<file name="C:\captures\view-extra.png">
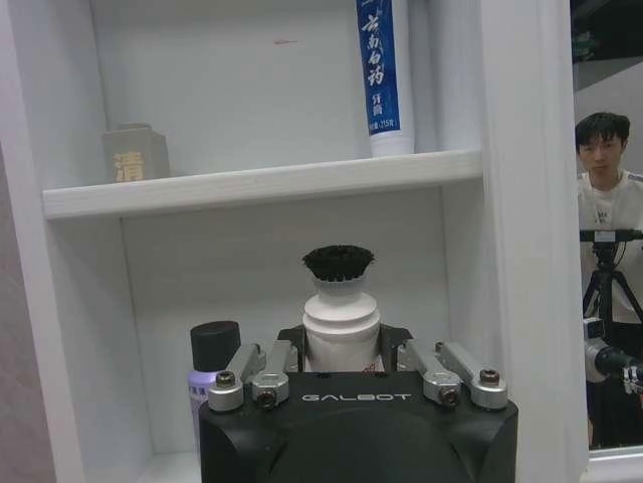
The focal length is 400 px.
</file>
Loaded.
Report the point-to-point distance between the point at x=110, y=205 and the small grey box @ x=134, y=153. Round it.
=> About 5 cm
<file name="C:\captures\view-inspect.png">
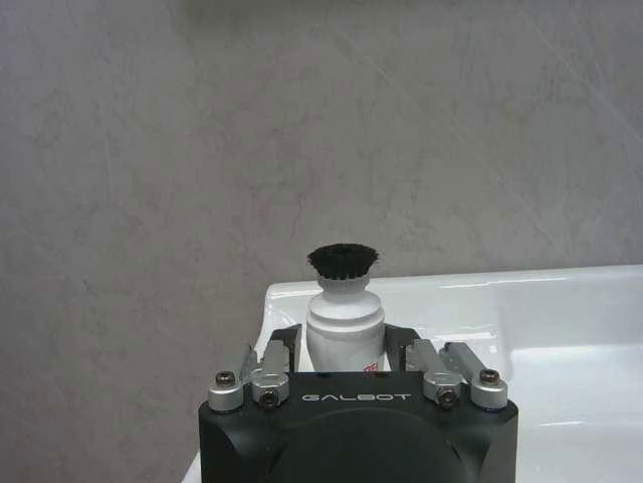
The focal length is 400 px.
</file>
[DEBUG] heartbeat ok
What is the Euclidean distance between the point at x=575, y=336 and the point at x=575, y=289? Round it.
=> About 4 cm
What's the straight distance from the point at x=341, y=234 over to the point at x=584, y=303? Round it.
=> About 23 cm
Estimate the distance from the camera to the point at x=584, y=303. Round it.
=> About 36 cm
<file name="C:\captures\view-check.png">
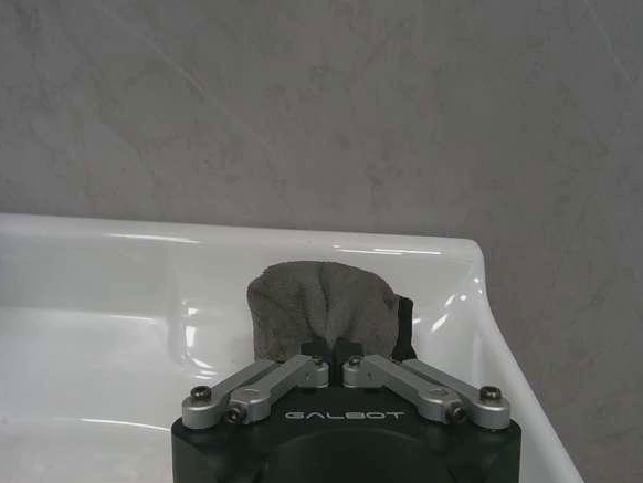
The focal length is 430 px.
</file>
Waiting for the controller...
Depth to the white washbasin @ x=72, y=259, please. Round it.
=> About 29 cm
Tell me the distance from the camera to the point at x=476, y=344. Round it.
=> About 26 cm
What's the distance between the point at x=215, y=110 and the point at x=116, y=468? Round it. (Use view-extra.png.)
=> About 26 cm
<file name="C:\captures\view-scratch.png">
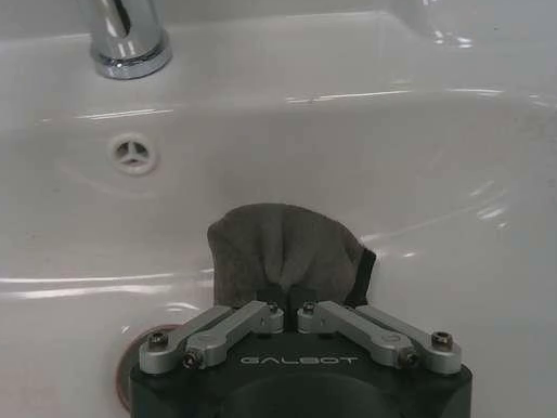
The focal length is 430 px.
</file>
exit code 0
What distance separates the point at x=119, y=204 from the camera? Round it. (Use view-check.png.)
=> About 29 cm
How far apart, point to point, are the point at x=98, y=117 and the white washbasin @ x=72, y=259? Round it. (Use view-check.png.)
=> About 10 cm
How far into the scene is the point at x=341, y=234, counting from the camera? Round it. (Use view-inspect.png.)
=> About 39 cm
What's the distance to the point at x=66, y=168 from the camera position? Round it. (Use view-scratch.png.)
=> About 24 cm
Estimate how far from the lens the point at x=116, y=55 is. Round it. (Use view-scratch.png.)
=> About 24 cm
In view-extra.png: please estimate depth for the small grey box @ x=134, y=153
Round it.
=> About 26 cm
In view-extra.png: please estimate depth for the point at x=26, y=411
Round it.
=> About 29 cm
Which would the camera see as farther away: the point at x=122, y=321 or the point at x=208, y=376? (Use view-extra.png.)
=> The point at x=122, y=321
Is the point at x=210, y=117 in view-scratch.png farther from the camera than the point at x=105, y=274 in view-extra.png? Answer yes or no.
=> No
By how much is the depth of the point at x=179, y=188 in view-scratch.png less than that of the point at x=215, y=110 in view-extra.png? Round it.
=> 4 cm
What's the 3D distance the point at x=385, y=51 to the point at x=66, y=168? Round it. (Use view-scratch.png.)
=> About 20 cm
